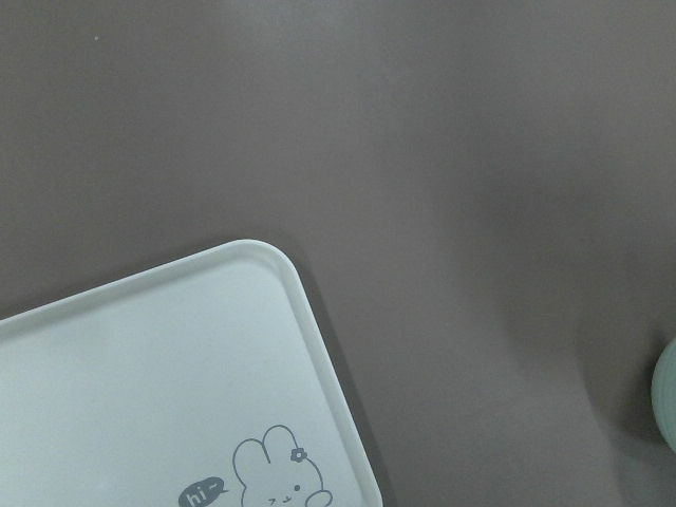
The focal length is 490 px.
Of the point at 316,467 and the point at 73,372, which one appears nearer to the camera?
the point at 73,372

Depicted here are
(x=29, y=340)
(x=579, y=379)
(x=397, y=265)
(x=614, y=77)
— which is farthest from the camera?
(x=614, y=77)

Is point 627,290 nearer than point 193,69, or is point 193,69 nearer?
point 193,69

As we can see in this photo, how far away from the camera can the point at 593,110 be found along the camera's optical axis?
41.9cm

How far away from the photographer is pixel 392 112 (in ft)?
1.207

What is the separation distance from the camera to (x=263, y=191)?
33.6 cm

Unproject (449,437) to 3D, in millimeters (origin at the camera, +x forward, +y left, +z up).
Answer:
(353, -80, -130)

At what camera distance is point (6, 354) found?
0.932 ft

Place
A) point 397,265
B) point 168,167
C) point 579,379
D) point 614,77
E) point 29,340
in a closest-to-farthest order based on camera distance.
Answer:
point 29,340, point 168,167, point 397,265, point 579,379, point 614,77

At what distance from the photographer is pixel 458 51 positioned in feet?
1.278

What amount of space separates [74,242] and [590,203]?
0.389m

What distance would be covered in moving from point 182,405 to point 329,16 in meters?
0.290

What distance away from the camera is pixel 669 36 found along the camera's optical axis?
454 millimetres

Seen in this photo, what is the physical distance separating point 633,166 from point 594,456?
24.5cm

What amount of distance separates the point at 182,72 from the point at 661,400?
1.370 feet

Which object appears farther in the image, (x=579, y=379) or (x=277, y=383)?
(x=579, y=379)

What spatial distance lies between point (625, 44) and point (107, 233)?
0.458m

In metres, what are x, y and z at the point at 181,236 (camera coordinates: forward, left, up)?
(0.319, 0.102, 0.013)

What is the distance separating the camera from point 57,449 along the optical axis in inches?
11.24

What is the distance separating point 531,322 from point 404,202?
0.138m

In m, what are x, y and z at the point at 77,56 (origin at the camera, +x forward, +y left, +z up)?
(0.313, 0.167, 0.128)

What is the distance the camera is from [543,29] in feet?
1.359

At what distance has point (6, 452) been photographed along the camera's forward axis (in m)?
0.278
